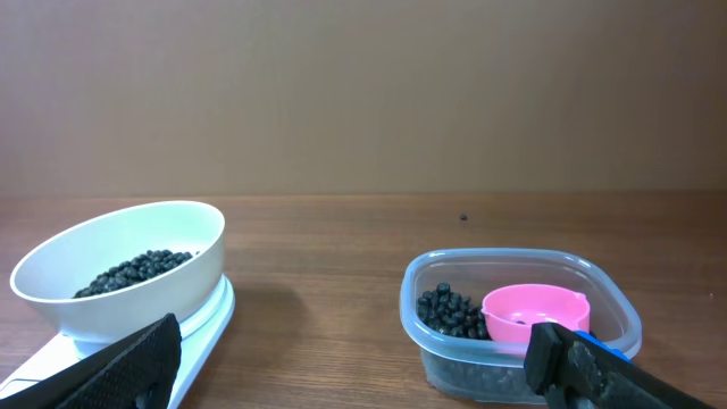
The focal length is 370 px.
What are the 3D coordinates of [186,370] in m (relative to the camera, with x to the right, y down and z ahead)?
(-0.140, 0.135, 0.295)

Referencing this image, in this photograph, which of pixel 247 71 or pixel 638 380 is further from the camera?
pixel 247 71

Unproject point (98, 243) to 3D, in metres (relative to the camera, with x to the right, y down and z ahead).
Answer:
(-0.268, 0.041, 0.373)

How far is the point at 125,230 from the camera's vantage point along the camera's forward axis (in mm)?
390

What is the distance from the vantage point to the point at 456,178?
61.2 centimetres

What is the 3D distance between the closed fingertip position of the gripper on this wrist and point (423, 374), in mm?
240

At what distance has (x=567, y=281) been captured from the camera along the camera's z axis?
312 mm

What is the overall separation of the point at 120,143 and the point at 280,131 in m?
0.303

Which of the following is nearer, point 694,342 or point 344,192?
point 694,342

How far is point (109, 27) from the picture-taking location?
1.889 ft

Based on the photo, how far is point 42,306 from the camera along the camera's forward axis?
0.258 meters

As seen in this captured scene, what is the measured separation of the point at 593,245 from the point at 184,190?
0.664 m

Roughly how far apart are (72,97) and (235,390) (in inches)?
24.42

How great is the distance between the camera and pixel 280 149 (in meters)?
0.628

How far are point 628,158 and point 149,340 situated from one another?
2.215 ft

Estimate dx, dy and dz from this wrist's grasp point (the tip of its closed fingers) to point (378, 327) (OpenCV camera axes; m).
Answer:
(0.018, 0.084, 0.258)

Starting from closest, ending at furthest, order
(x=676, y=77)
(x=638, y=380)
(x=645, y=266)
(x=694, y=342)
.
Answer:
1. (x=638, y=380)
2. (x=694, y=342)
3. (x=645, y=266)
4. (x=676, y=77)

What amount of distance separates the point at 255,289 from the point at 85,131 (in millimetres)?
500

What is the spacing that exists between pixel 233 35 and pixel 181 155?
23.3cm

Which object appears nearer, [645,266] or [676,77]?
[645,266]

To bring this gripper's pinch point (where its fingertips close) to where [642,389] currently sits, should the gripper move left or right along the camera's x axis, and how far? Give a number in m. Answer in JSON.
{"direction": "right", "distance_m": 0.048}

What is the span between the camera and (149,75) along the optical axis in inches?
23.63

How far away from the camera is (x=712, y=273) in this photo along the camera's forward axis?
391 millimetres

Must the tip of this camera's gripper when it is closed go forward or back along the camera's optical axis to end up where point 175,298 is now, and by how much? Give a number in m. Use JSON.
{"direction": "forward", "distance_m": 0.198}

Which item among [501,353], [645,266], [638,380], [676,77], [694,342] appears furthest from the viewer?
[676,77]

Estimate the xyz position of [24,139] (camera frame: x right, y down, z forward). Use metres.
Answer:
(-0.627, -0.121, 0.682)

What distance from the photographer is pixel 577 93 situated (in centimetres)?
53.3
